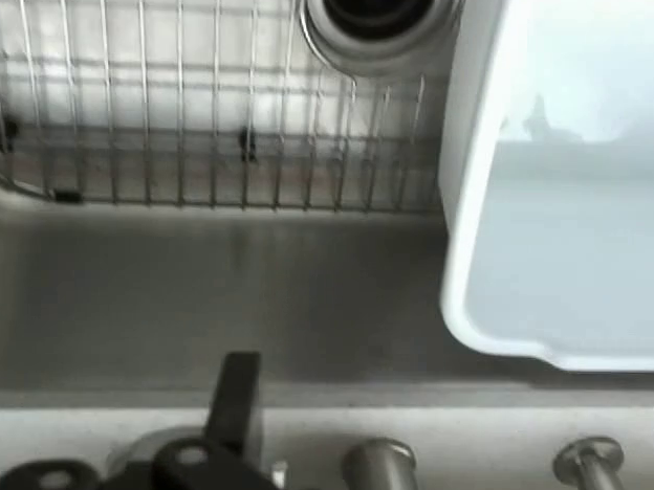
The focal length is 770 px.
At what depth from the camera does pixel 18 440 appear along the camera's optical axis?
0.489m

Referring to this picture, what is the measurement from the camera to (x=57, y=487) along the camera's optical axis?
0.104 metres

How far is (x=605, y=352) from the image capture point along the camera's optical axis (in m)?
0.536

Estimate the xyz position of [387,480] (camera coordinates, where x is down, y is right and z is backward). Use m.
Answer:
(0.159, 0.041, -0.509)

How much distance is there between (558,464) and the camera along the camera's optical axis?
22.13 inches

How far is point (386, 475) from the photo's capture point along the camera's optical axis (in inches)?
20.17

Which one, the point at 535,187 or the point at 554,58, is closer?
the point at 554,58

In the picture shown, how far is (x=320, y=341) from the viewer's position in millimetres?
561

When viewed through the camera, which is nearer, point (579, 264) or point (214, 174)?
point (579, 264)

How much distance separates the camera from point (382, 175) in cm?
67.6

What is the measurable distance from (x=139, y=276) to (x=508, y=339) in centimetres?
28.3

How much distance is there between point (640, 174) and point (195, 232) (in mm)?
381

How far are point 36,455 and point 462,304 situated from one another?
11.86 inches

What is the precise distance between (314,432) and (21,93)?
1.130 feet

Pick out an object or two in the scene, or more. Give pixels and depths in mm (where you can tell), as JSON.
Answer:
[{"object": "wire grid", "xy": [142, 56]}, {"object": "white tub", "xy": [613, 253], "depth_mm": 609}, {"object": "steel sink", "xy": [225, 327], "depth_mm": 565}, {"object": "small soap pump", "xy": [597, 488], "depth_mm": 538}]

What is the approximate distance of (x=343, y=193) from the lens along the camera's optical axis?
679mm

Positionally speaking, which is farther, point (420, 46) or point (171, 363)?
point (420, 46)

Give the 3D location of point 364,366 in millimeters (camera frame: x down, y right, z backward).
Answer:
(88, 26, -545)
